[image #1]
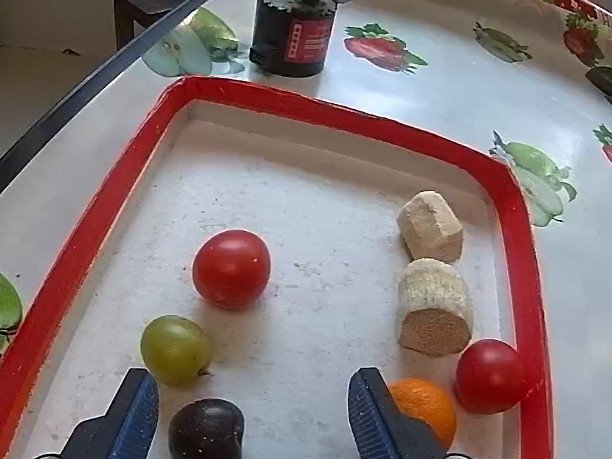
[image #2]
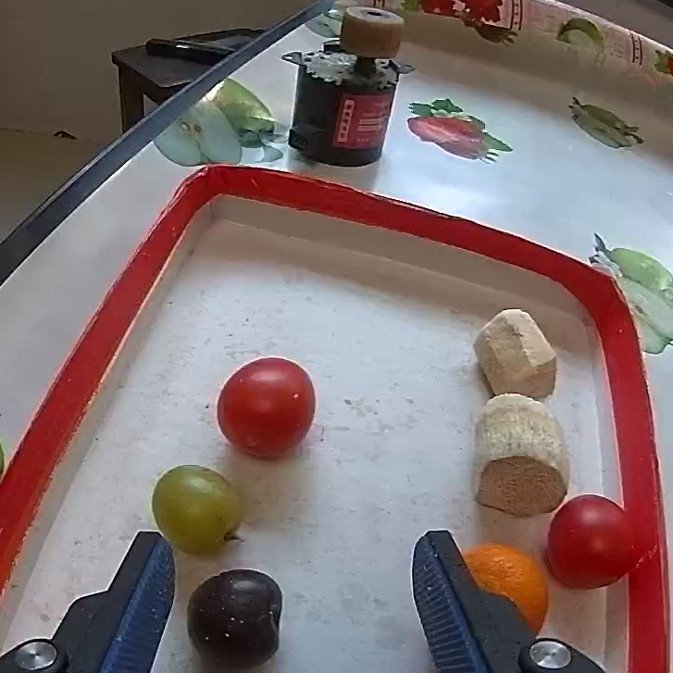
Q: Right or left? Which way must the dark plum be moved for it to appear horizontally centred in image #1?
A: right
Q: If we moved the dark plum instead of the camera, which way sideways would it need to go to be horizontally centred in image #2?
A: right
